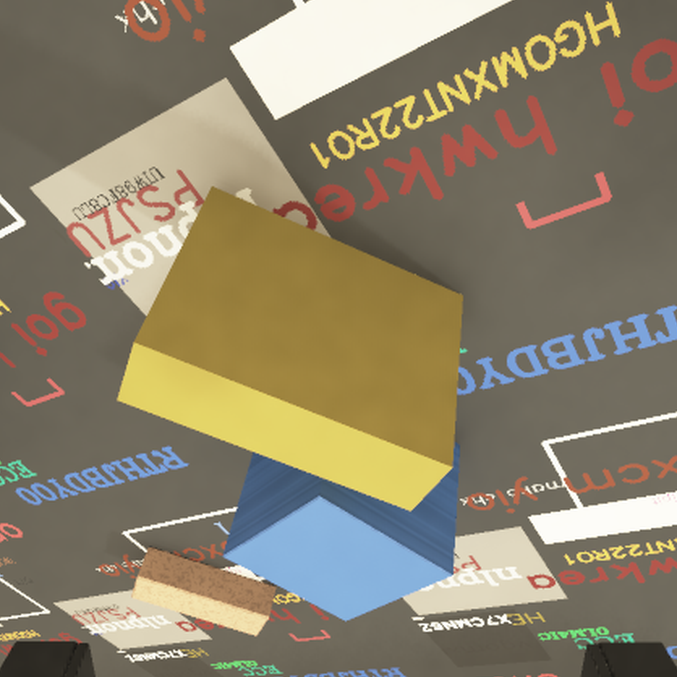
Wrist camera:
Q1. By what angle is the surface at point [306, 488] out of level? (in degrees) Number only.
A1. 90

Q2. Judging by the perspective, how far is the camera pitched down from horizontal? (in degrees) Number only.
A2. 46

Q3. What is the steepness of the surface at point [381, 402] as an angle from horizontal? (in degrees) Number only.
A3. 90

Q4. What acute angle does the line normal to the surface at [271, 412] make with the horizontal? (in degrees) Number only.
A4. 90

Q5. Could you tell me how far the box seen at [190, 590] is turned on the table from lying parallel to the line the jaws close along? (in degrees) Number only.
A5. 19

